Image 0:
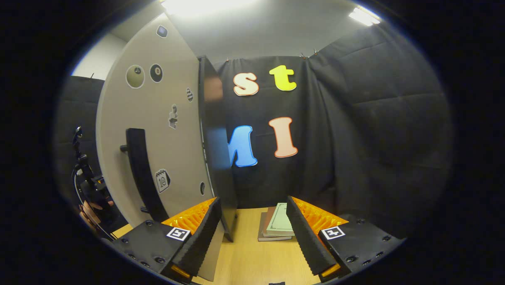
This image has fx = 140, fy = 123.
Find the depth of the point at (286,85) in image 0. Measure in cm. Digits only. 89.8
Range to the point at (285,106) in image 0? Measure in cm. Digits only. 88.7
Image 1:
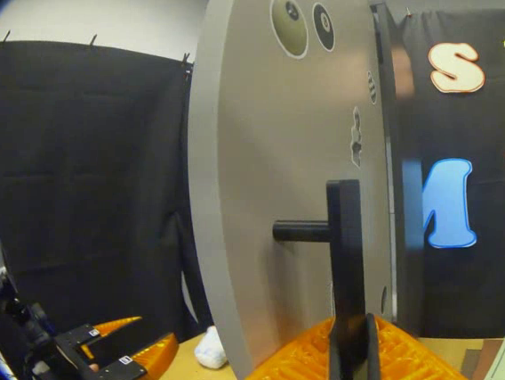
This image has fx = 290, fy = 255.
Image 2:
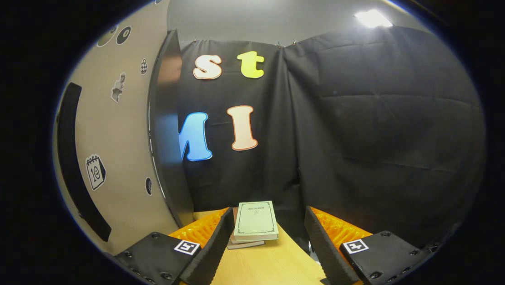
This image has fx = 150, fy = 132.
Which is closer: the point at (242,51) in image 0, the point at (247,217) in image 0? point at (247,217) in image 0
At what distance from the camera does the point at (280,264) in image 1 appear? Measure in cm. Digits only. 12.5
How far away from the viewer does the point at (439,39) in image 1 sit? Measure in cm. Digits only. 72.2
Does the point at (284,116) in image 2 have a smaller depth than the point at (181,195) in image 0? No
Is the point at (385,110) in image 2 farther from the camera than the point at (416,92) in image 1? No
